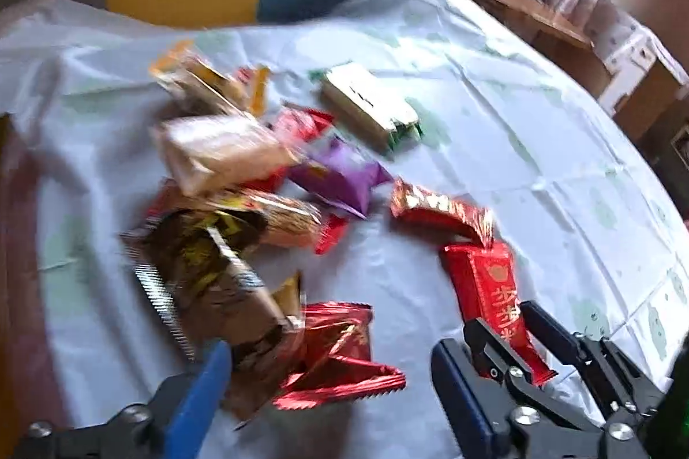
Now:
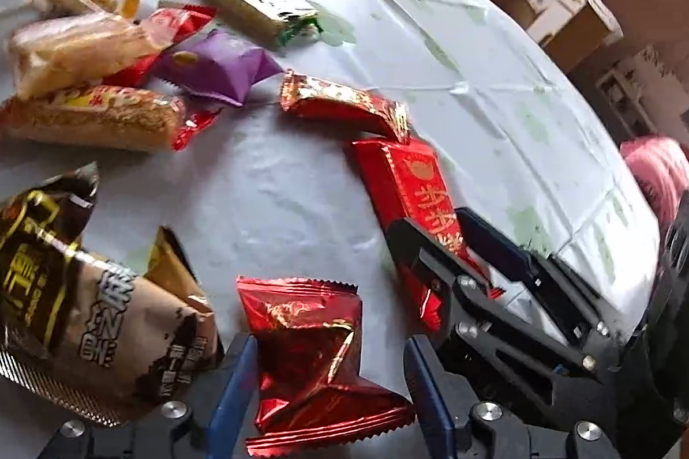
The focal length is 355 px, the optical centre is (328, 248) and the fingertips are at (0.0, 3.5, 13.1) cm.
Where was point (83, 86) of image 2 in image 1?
[234, 188]
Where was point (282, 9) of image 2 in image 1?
[390, 115]
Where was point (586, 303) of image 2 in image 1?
[623, 383]
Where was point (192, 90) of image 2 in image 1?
[323, 198]
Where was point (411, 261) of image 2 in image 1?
[479, 352]
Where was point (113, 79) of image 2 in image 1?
[258, 184]
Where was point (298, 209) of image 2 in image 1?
[405, 300]
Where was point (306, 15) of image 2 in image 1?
[410, 122]
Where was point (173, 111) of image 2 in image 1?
[314, 221]
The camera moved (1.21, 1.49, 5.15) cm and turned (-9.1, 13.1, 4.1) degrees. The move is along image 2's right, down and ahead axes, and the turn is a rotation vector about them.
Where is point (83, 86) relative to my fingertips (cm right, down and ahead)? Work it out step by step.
Match in image 1: (234, 188)
Lens distortion: too large to triangulate
Depth by eye: about 11.8 cm
Right of the camera: about -10.9 cm
Down from the camera: about -7.2 cm
From the fingertips = (right, down, depth) - fingertips = (-10.9, -7.2, 11.8) - (0.0, 3.5, 13.1) = (-10.9, -10.7, -1.3) cm
Is that point where the fingertips would close? no
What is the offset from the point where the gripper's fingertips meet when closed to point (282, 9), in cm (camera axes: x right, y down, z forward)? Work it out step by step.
Match in image 1: (390, 115)
Lens distortion: too large to triangulate
Depth by eye: about 20.7 cm
Right of the camera: about -3.2 cm
Down from the camera: about -16.9 cm
From the fingertips = (right, down, depth) - fingertips = (-3.2, -16.9, 20.7) - (0.0, 3.5, 13.1) = (-3.2, -20.4, 7.6) cm
Is that point where the fingertips would close? no
